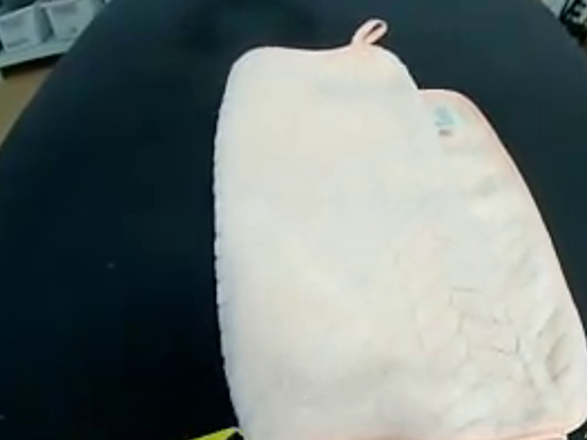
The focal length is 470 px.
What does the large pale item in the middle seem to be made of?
Soft fabric
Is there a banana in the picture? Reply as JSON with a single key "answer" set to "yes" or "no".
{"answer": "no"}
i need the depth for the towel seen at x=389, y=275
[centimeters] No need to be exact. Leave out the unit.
26
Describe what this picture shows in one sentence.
A pale pink towel with a small hanging loop lies folded over on a black surface, with some white containers in the background at the top left.
